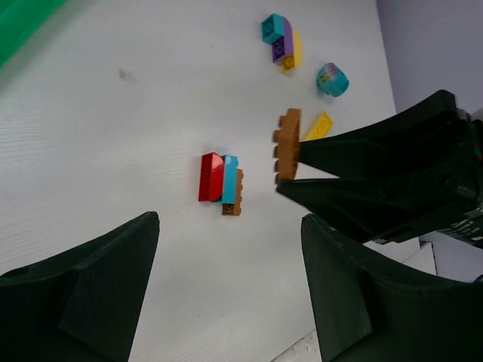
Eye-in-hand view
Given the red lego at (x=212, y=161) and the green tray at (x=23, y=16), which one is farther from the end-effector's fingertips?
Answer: the green tray
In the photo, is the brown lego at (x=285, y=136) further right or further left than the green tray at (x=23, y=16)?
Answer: right
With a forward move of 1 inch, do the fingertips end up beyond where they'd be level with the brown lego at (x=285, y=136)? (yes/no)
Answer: no
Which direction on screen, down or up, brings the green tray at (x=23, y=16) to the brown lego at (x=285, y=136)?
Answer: down
